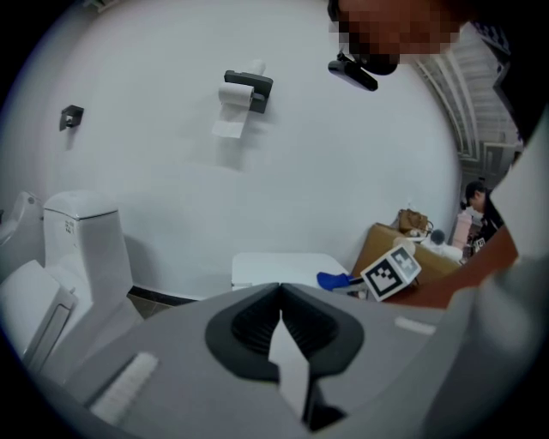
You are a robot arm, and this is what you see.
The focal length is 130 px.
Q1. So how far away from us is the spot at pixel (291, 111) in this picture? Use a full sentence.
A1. The spot at pixel (291, 111) sits 0.45m from the camera.

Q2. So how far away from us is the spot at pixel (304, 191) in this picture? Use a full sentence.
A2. The spot at pixel (304, 191) sits 0.55m from the camera.

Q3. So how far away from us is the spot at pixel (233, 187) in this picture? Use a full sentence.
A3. The spot at pixel (233, 187) sits 0.49m from the camera.

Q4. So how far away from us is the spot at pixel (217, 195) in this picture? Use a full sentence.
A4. The spot at pixel (217, 195) sits 0.48m from the camera.

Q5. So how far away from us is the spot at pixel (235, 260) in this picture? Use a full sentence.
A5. The spot at pixel (235, 260) sits 0.38m from the camera.

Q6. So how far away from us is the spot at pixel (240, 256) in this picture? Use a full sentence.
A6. The spot at pixel (240, 256) sits 0.40m from the camera.

